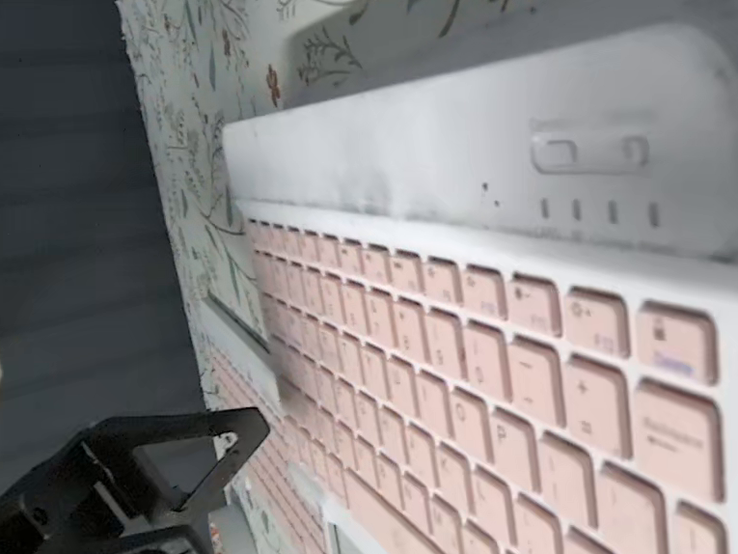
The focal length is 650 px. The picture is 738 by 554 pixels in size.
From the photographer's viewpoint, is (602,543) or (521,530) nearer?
(602,543)

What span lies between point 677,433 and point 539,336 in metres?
0.033

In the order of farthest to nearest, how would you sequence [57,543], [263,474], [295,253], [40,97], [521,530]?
[40,97], [263,474], [57,543], [295,253], [521,530]

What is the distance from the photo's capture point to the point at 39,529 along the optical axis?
0.306 m

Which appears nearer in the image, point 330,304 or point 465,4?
point 465,4

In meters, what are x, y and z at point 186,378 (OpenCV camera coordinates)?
(-0.182, 0.103, 0.793)

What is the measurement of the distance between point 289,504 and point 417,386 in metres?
0.342

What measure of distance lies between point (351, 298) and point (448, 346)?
57mm

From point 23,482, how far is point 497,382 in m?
0.266

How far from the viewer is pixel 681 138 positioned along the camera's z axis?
7.4 centimetres

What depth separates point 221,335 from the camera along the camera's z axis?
21.40 inches

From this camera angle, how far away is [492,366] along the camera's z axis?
128 millimetres

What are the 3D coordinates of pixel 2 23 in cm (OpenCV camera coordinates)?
(-31.0, -21.2, 69.9)

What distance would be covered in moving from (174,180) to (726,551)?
578 mm

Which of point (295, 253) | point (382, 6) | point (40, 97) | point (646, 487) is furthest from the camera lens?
point (40, 97)

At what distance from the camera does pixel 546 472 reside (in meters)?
0.116

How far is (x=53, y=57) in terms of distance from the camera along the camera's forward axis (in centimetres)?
71.4

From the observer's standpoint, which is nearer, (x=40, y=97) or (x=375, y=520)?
(x=375, y=520)

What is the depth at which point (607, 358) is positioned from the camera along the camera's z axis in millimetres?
94

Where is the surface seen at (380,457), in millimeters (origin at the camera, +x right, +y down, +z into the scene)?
(5, 51, 205)

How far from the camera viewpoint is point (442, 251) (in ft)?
0.458

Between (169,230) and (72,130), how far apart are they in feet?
0.423

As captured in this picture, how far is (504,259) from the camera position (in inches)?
4.60
